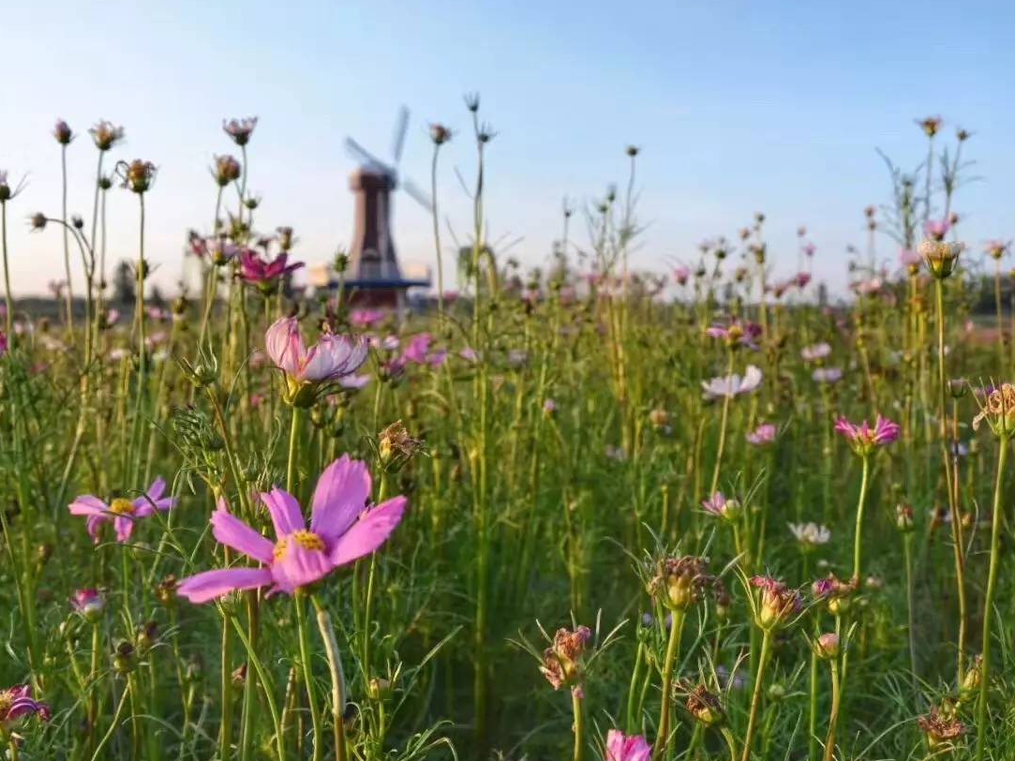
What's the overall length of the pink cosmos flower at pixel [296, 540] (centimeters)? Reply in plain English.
The longest visible dimension of the pink cosmos flower at pixel [296, 540] is 7.6 cm.

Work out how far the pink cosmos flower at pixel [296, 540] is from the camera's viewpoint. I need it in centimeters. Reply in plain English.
The pink cosmos flower at pixel [296, 540] is at a depth of 42.2 cm.

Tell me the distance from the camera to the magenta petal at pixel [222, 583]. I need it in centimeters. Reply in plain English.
Measured from the camera, the magenta petal at pixel [222, 583] is 41.2 cm away.

